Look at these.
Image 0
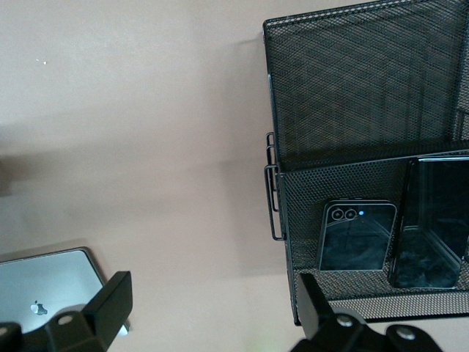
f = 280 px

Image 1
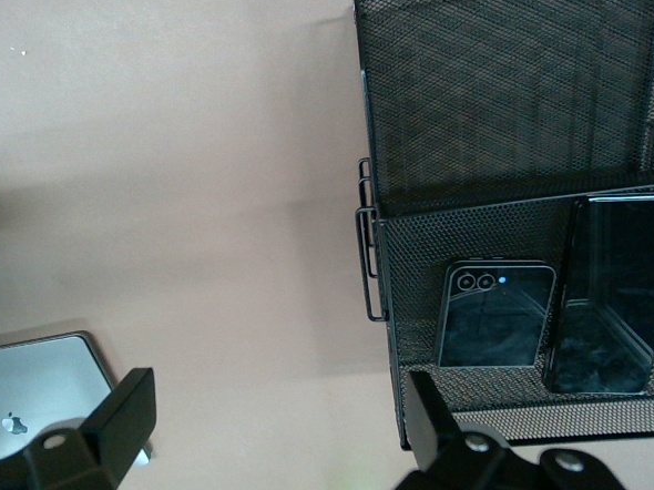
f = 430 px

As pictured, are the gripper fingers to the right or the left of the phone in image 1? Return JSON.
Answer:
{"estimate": "left"}
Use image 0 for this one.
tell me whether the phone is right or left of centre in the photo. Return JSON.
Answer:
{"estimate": "right"}
